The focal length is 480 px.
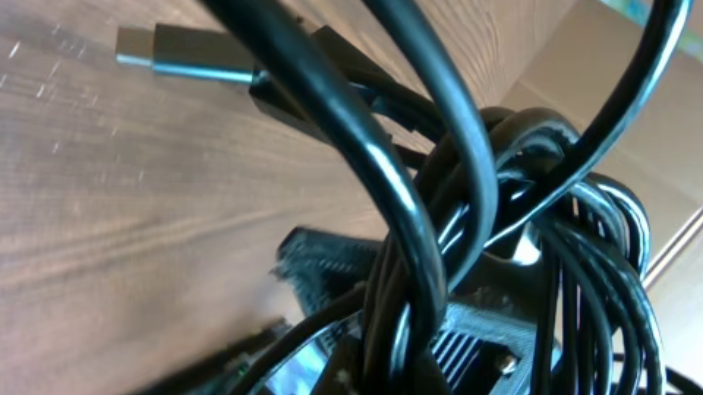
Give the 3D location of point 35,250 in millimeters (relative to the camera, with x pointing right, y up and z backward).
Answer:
(-147, -25, -235)

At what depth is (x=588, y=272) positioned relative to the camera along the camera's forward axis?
0.417ft

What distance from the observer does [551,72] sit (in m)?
0.921

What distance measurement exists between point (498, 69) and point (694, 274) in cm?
54.0

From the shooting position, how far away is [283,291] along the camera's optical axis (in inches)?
23.49

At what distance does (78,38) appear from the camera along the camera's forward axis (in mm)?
181

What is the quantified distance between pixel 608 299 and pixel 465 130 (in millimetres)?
88

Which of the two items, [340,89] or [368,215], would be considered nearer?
[340,89]

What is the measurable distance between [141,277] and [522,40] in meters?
0.669

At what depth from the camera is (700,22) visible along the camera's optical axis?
742 millimetres

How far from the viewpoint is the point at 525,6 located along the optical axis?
2.072 feet

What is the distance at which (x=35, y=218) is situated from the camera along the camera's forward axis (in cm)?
22.2

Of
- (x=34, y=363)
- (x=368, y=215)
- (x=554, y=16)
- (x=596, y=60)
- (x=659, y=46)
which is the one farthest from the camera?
(x=596, y=60)

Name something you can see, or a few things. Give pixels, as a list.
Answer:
- cables (555, 305)

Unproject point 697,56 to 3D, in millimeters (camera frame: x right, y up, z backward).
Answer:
(639, 261, -818)

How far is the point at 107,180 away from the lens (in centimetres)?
24.1

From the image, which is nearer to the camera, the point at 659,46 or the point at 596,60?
the point at 659,46

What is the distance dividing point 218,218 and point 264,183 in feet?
0.141
